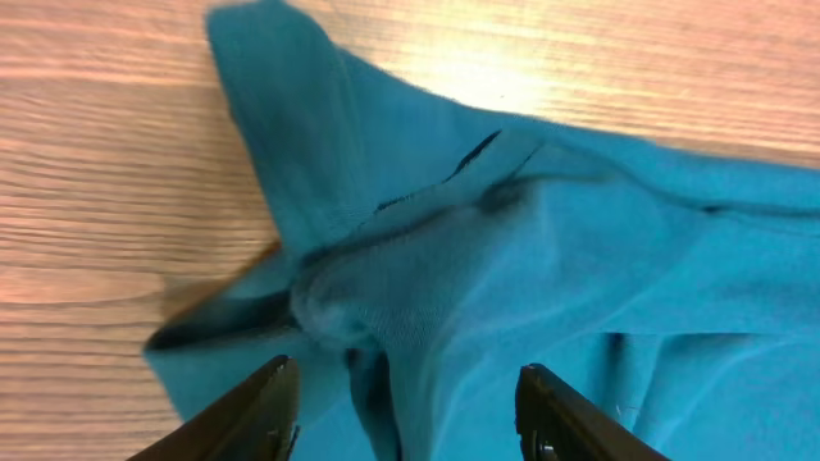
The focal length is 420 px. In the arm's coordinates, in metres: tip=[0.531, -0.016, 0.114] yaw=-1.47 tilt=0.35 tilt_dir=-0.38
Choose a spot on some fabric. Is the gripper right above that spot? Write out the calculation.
Fabric: pixel (508, 241)
Spot straight below the gripper: (375, 280)
Gap right in the image ≈ 0.058 m
Gap up in the image ≈ 0.017 m
Image right, in the arm's axes = (cos(yaw), sin(yaw)) = (cos(-1.47), sin(-1.47)) = (0.101, -0.995)
Image up, in the arm's axes = (-sin(yaw), cos(yaw)) = (0.995, 0.101)
Move = gap right · image right + gap up · image up = 0.058 · (0.101, -0.995) + 0.017 · (0.995, 0.101) = (0.023, -0.056) m
Goal = tip + move = (0.531, -0.016) + (0.023, -0.056) = (0.554, -0.072) m
Length of the move = √(0.023² + (-0.056)²) = 0.061 m
Lined up (within 0.02 m)? 0.061 ≥ 0.02, so no
